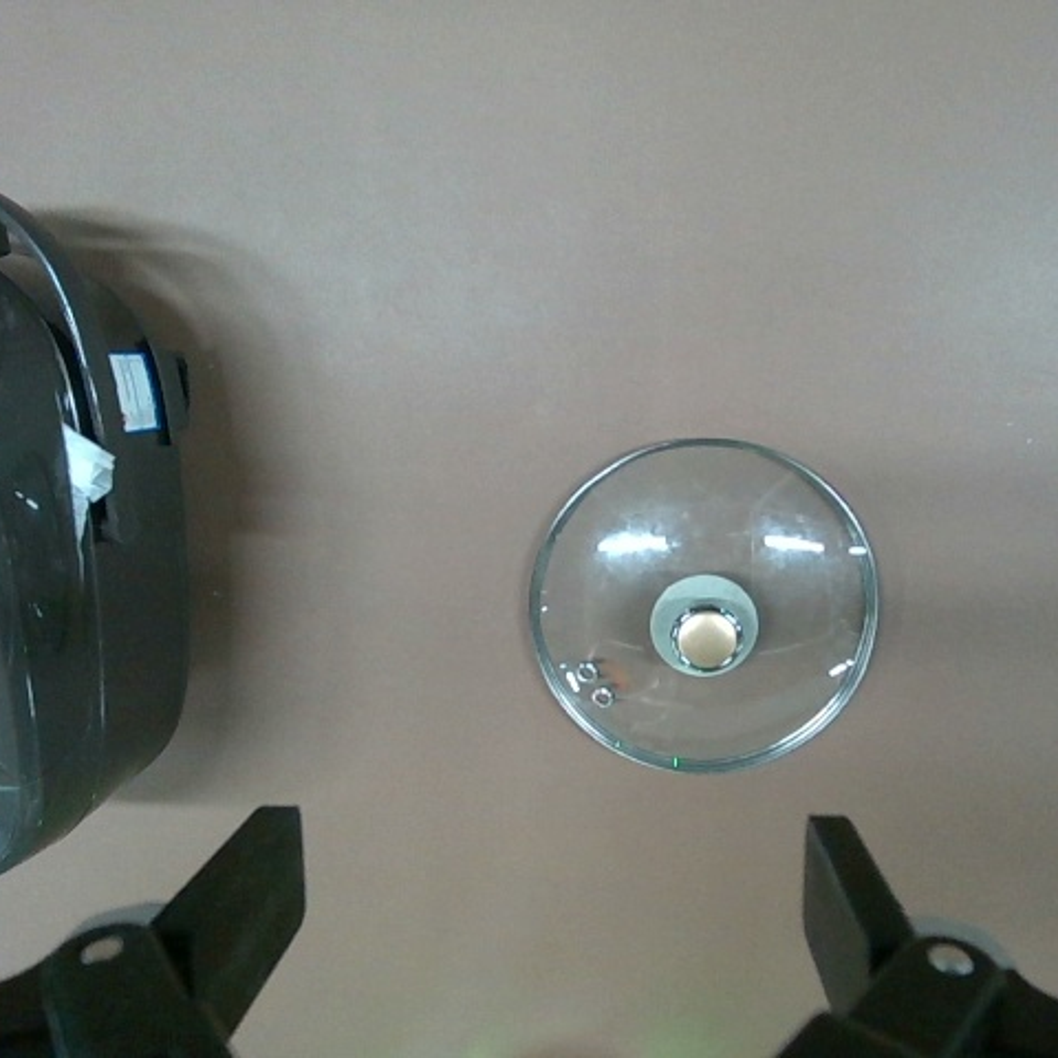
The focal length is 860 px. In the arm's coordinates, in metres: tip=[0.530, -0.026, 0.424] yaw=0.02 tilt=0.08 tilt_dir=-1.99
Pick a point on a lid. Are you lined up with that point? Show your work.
Lid: at (702, 600)
Spot straight below the gripper: (615, 527)
Error right in the picture ≈ 0.056 m
Error up in the picture ≈ -0.043 m
Picture right, in the arm's axes = (cos(yaw), sin(yaw)) = (cos(0.02), sin(0.02)) = (1.000, 0.020)
Picture up, in the arm's axes = (-sin(yaw), cos(yaw)) = (-0.020, 1.000)
Move = error right × picture right + error up × picture up = 0.056 × (1.000, 0.020) + (-0.043) × (-0.020, 1.000) = (0.057, -0.042) m
Target = tip + move = (0.530, -0.026) + (0.057, -0.042) = (0.587, -0.068) m
Distance to move = √(0.057² + (-0.042)²) = 0.071 m
Lined up (within 0.02 m)? 0.071 ≥ 0.02, so no
